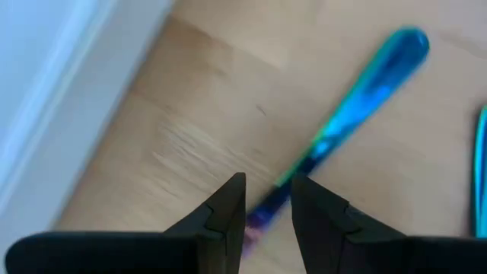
Input: am I lined up on the knife at (358, 107) to within 24 mm
Return a boolean.
Output: false
Input: How far must I push the gripper forward so the fingertips line up with the knife at (358, 107)? Reply in plain English.
Output: Something like 23 mm.
